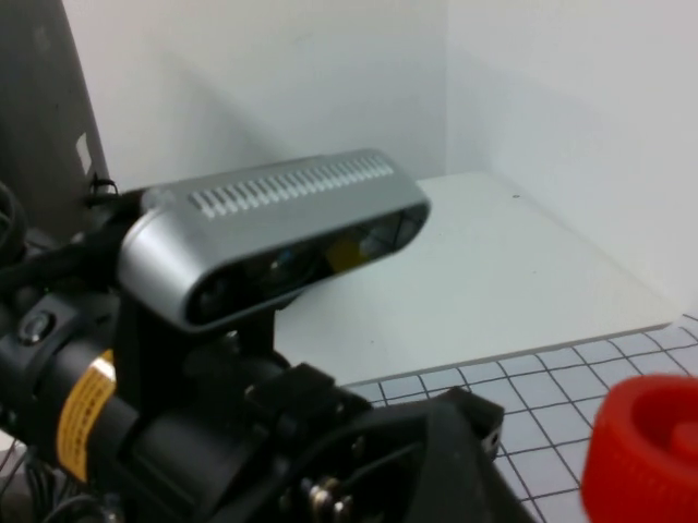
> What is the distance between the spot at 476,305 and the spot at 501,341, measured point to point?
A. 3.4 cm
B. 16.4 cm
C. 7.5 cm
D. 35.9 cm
C
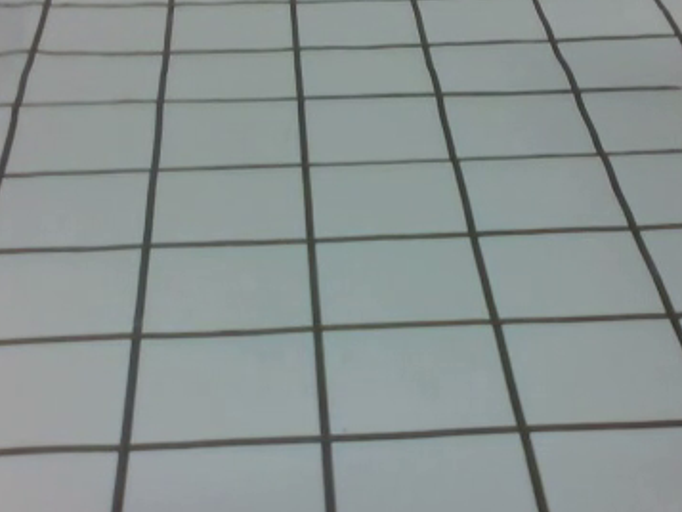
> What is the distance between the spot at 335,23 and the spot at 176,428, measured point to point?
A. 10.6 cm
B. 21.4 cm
B
